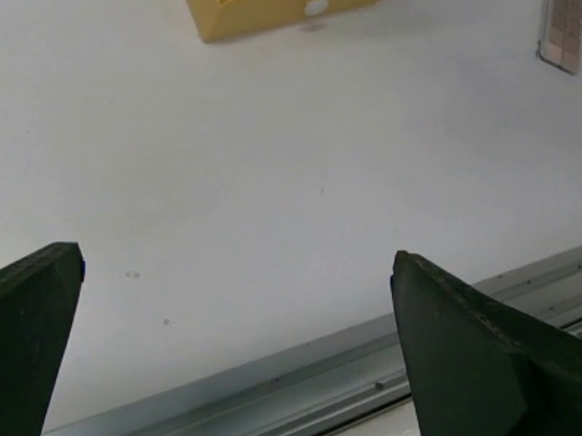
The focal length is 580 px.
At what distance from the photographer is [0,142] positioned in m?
0.387

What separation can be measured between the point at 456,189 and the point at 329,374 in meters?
0.199

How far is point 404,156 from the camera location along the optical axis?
0.506m

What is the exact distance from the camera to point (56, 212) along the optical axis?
39.1cm

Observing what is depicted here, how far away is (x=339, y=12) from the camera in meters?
0.515

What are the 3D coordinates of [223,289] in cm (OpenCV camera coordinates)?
(-5.0, 5.2, 42.3)

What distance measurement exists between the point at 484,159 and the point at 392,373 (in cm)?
21.3

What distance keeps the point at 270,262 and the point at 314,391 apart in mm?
101

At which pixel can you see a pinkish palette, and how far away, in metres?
(565, 13), 0.617 metres

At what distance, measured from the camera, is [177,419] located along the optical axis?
0.400 meters

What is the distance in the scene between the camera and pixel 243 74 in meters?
0.467

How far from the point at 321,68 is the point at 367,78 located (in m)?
0.044

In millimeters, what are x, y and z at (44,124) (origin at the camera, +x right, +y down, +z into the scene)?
(-176, -67, 401)

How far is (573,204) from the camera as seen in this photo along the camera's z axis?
56.6cm

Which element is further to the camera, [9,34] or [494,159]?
[494,159]

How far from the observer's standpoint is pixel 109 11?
436 mm

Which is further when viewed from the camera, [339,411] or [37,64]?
[339,411]

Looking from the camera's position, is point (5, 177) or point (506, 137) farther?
point (506, 137)
